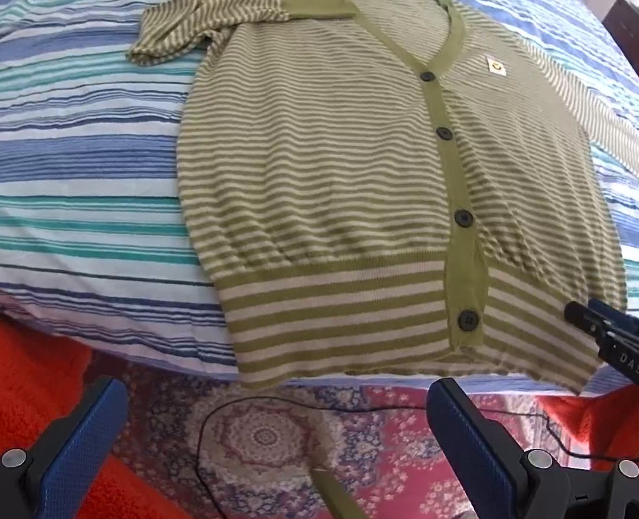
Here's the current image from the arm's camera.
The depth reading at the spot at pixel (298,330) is 235 mm.
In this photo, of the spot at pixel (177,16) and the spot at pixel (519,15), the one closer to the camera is the spot at pixel (177,16).
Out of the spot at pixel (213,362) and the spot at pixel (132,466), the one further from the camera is the spot at pixel (132,466).
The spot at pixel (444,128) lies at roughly 303 mm from the camera.
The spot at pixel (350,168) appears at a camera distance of 265 mm.
